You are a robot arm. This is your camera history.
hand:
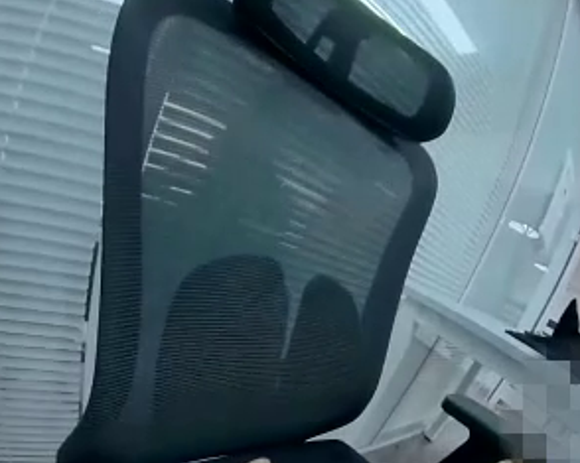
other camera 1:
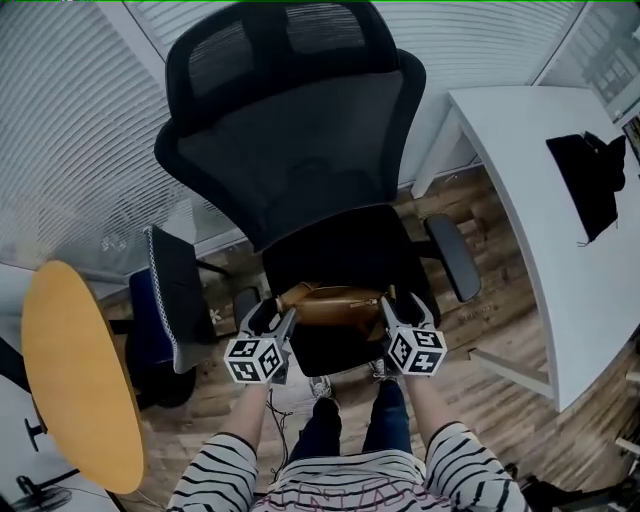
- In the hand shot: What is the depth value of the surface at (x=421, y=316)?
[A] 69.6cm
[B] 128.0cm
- [A]
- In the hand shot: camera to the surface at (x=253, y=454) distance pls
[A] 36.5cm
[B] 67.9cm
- [A]
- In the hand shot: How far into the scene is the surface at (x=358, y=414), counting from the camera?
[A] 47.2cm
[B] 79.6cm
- [A]
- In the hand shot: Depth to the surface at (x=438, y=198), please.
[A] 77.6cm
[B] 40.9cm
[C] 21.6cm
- [A]
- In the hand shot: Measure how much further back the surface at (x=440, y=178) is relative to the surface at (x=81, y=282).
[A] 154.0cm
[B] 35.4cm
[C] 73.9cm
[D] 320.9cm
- [B]
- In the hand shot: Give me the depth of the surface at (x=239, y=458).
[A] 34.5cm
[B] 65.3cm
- [A]
